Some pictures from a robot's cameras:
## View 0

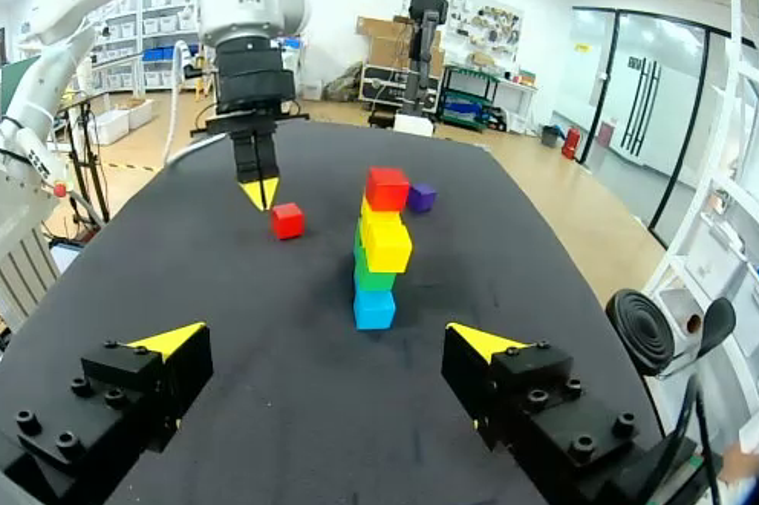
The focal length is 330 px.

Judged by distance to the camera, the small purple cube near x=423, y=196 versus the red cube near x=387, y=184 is farther.
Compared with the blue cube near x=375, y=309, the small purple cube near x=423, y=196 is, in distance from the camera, farther.
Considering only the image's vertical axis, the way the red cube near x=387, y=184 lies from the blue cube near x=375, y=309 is up.
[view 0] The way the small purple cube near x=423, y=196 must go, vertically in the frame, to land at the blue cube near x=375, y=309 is down.
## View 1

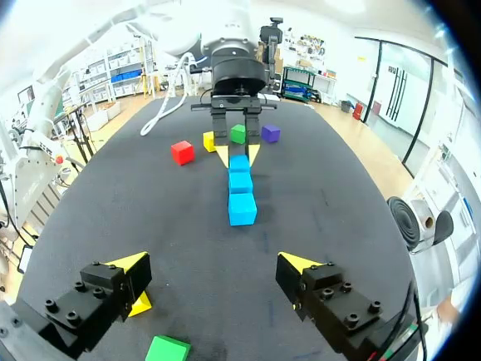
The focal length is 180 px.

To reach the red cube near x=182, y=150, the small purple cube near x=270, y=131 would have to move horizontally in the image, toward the left.
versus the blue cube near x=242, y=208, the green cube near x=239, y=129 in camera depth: farther
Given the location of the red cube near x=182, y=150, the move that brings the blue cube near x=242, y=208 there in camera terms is 92 mm left, 93 mm up and 87 mm forward.
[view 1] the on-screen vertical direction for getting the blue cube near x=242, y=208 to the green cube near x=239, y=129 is up
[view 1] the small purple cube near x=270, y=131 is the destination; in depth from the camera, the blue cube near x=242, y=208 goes farther
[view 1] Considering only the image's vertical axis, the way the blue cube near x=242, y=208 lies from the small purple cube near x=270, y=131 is down.
